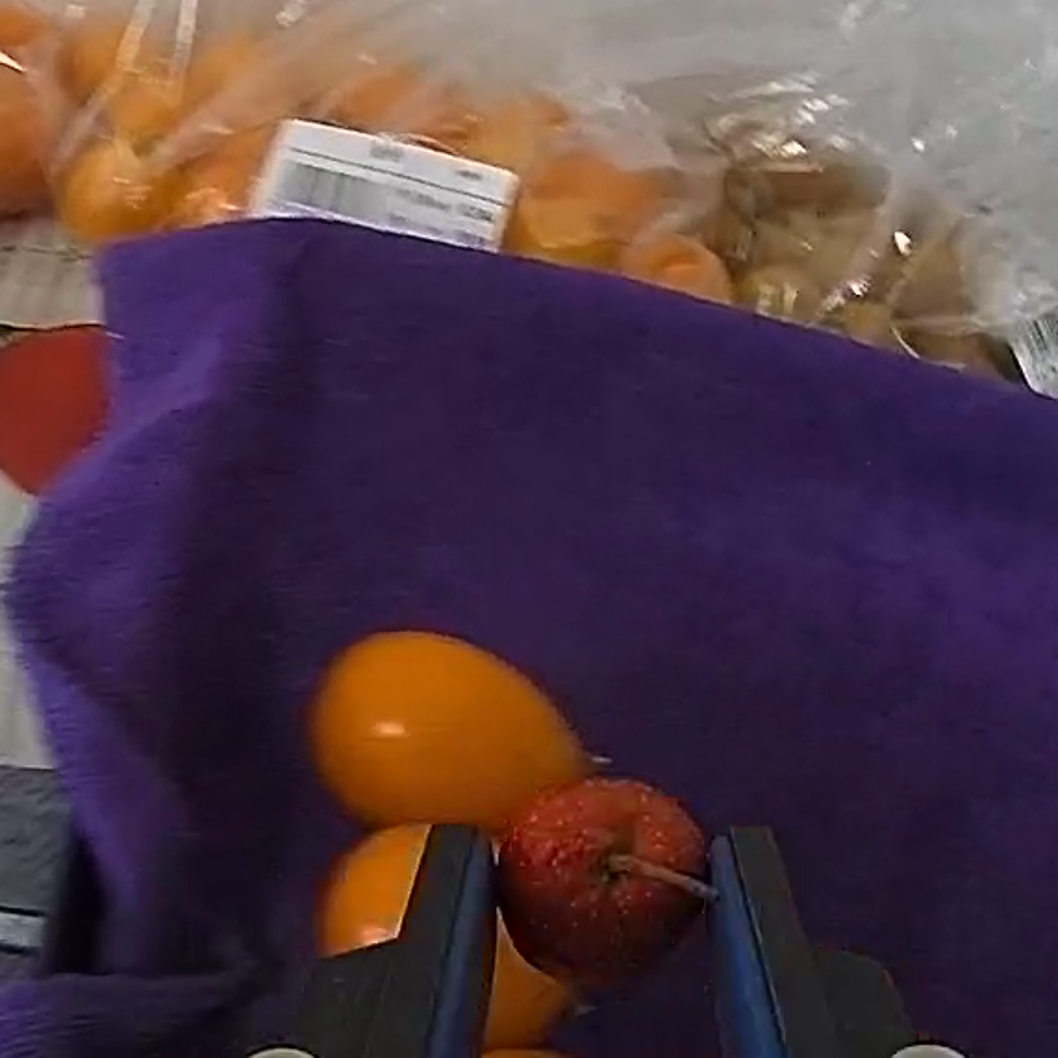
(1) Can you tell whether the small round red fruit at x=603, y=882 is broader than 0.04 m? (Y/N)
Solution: N.
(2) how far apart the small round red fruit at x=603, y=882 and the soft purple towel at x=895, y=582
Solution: 0.145 m.
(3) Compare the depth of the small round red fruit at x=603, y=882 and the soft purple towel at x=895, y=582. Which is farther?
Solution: The soft purple towel.
